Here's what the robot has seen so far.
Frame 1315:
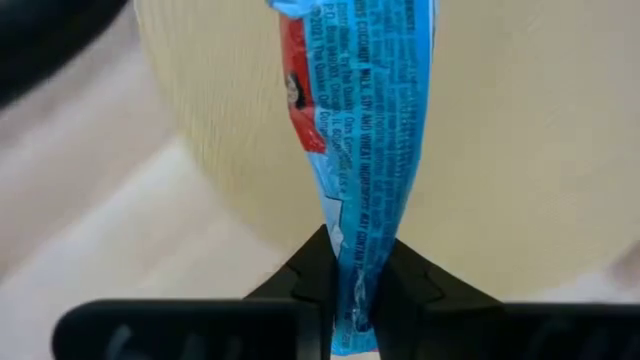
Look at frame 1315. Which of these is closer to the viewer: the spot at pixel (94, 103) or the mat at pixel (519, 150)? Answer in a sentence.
Of the spot at pixel (94, 103) and the mat at pixel (519, 150), nearest the camera position is the spot at pixel (94, 103).
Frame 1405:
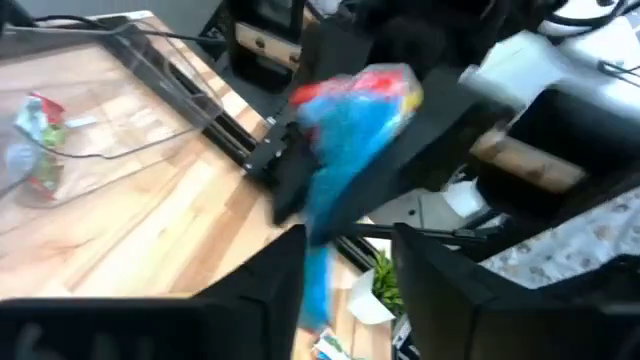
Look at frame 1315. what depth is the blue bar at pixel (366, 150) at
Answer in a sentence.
The depth at the blue bar at pixel (366, 150) is 6.8 cm.
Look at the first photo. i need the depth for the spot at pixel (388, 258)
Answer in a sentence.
Along the camera's viewing axis, the spot at pixel (388, 258) is 7.8 cm out.
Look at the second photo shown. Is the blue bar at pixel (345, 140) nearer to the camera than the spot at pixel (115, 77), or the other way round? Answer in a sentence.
Between the blue bar at pixel (345, 140) and the spot at pixel (115, 77), the nearer to the camera turns out to be the blue bar at pixel (345, 140).
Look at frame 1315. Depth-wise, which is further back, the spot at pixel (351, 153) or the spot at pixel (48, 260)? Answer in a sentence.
Looking at the spot at pixel (351, 153) and the spot at pixel (48, 260), the one further back is the spot at pixel (48, 260).
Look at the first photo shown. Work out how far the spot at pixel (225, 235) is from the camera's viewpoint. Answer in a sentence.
The camera's distance to the spot at pixel (225, 235) comes out to 17.3 cm.
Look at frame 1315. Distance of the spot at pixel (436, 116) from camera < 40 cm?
Yep
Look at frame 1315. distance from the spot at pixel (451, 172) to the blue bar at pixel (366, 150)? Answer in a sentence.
The distance separating the spot at pixel (451, 172) and the blue bar at pixel (366, 150) is roughly 13.6 cm.
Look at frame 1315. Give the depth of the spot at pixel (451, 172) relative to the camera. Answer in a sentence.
Relative to the camera, the spot at pixel (451, 172) sits at a depth of 18.7 cm.
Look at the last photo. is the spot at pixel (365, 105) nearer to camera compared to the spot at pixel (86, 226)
Yep
